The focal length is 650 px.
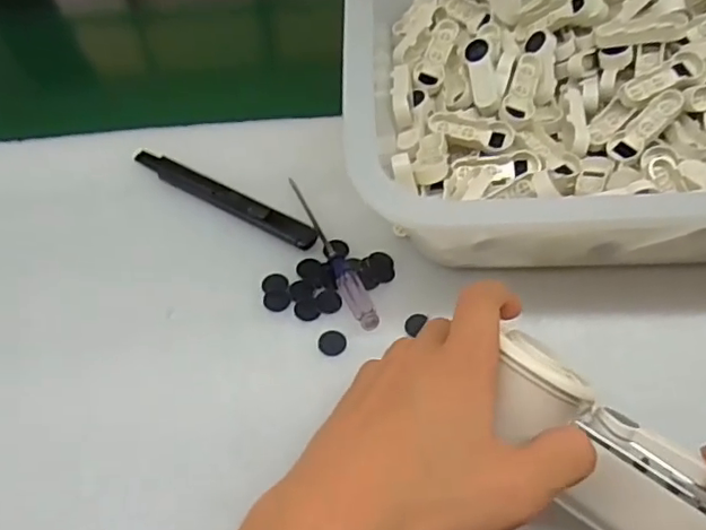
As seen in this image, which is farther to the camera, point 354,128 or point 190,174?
point 190,174

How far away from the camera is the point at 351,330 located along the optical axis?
35.1 cm

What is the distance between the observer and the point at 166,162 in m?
0.422

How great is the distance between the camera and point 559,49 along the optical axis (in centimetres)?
41.4

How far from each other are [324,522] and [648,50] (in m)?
0.347

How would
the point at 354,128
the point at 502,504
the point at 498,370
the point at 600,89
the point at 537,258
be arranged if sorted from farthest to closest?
1. the point at 600,89
2. the point at 537,258
3. the point at 354,128
4. the point at 498,370
5. the point at 502,504

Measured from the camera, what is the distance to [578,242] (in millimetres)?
337

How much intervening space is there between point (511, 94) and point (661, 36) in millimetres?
98

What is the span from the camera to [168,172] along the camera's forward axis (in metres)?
0.418

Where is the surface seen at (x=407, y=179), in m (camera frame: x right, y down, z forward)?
(0.029, -0.045, 0.349)

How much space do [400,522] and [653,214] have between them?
0.670 ft

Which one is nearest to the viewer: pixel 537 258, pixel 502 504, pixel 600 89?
pixel 502 504

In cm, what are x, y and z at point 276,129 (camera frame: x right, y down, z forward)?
(-5.1, -9.0, 43.8)

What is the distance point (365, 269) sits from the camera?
0.371m

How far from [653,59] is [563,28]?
59 millimetres

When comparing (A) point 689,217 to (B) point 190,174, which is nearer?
(A) point 689,217

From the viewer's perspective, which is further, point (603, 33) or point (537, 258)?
point (603, 33)

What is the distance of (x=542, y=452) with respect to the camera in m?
0.224

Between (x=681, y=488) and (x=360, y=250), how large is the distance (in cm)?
20.4

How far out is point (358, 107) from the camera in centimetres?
32.9

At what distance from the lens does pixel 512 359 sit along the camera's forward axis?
25.9cm

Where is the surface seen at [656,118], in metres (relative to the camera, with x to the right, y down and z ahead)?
(0.173, -0.083, 0.377)

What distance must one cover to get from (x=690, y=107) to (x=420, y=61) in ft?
0.524
